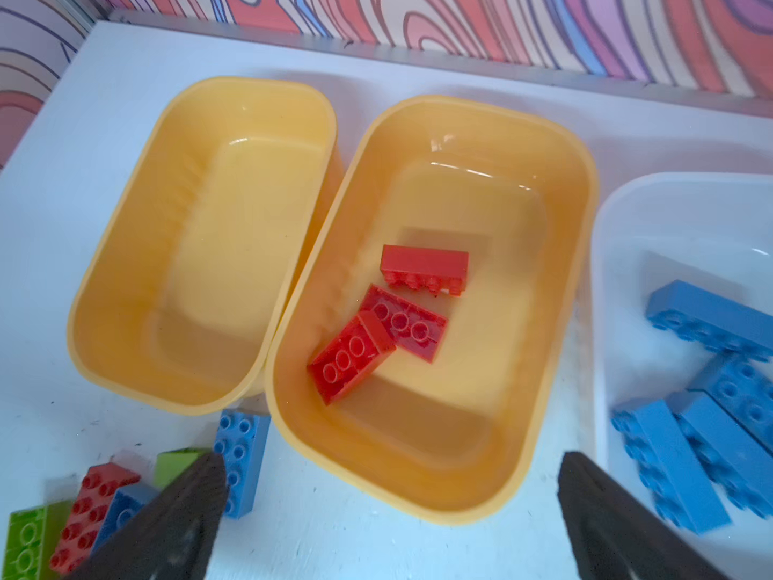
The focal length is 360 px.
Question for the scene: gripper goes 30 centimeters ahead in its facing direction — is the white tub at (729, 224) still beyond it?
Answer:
No.
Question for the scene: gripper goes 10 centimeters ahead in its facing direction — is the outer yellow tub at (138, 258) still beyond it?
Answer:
Yes.
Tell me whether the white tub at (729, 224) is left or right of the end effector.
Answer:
Right.
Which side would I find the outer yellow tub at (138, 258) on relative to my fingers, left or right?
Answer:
Left.
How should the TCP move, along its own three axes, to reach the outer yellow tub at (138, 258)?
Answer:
Left: 20.7 centimeters; down: 4.5 centimeters; forward: 21.8 centimeters.
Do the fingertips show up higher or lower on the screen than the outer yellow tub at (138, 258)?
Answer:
Lower.
